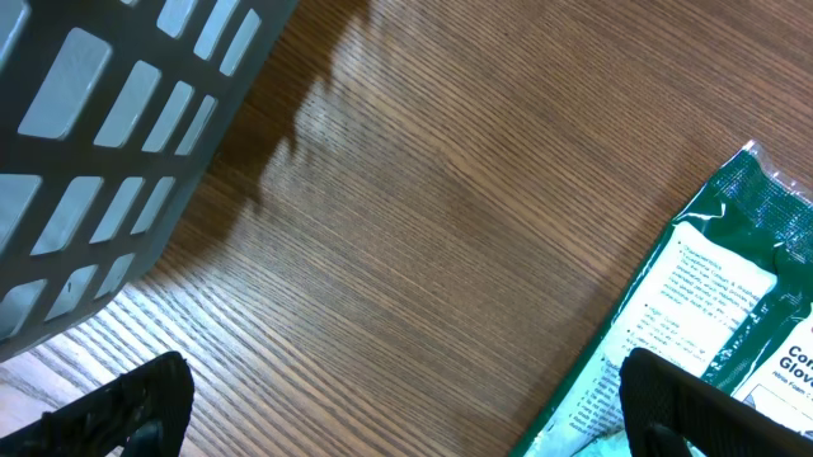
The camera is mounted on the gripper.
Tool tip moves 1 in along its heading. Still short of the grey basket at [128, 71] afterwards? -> Yep.
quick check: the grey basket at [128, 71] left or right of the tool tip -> It's left for the grey basket at [128, 71].
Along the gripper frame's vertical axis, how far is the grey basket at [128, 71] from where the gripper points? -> Move the gripper 2.4 in up.
